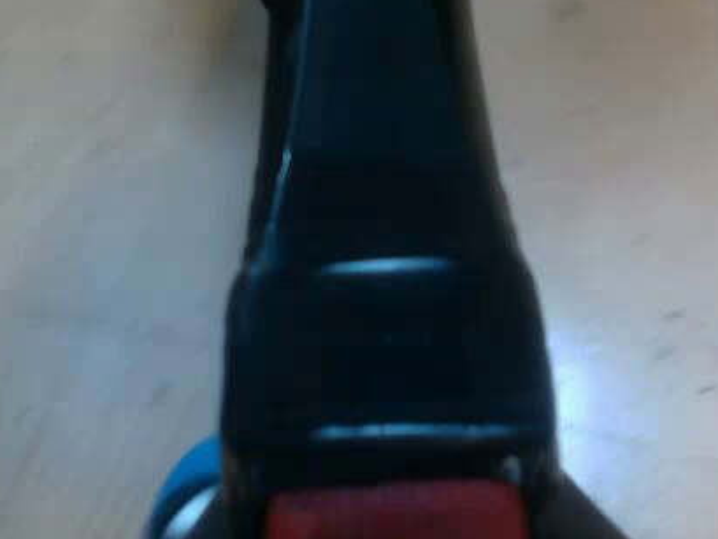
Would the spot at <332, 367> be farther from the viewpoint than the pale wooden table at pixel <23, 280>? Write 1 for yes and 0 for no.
0
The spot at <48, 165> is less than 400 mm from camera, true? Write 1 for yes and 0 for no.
1
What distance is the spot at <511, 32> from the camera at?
Roughly 24.7 cm.
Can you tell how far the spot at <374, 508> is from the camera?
Roughly 8.1 cm.
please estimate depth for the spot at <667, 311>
Roughly 22.8 cm.
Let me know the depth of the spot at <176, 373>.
Roughly 22.9 cm.
